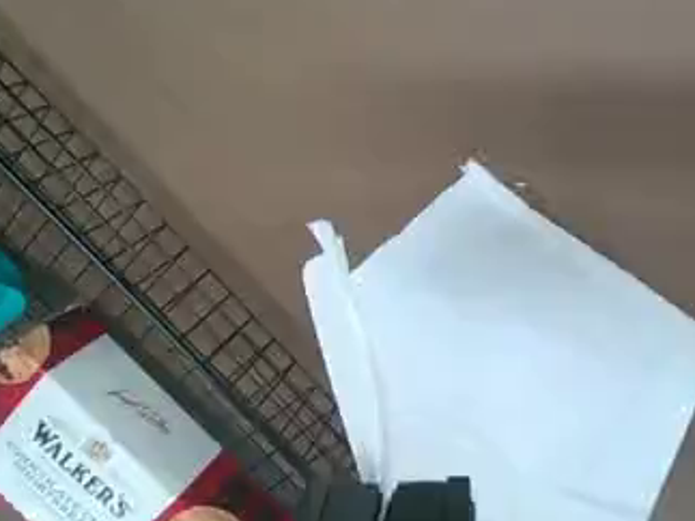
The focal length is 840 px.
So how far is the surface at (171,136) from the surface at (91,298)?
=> 9 centimetres
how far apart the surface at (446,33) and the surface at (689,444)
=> 18 centimetres
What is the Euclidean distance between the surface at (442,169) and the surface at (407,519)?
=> 20 centimetres
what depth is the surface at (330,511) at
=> 13 centimetres
